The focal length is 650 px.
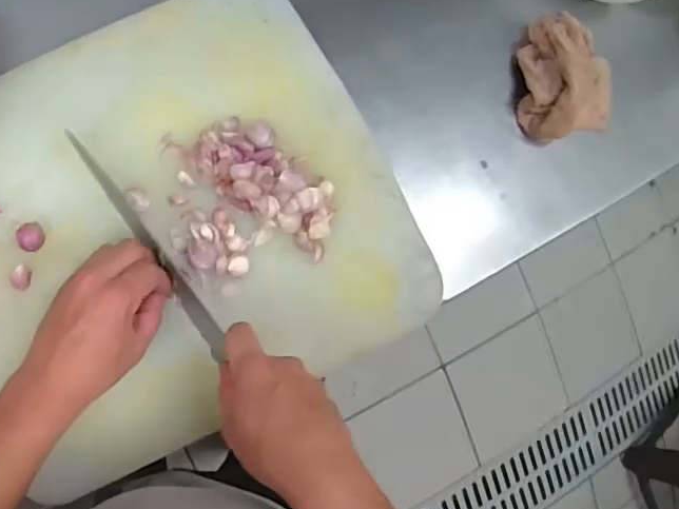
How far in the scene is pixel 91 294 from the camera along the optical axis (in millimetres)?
395

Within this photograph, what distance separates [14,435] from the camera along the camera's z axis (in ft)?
1.21

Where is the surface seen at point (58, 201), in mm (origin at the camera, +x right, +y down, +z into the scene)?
(-213, -46, 470)

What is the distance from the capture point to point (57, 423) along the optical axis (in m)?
0.39

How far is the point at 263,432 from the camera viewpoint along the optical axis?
390 mm

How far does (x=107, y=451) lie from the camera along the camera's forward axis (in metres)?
0.45

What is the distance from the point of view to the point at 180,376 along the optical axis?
47.4cm

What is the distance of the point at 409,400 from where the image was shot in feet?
4.73

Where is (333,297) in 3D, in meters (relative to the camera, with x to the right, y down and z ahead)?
(-0.005, 0.033, 0.519)

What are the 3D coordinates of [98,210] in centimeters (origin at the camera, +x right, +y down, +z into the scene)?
(-18.3, -3.6, 47.6)

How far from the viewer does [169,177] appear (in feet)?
1.64

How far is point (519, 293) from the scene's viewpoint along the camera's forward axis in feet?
5.12
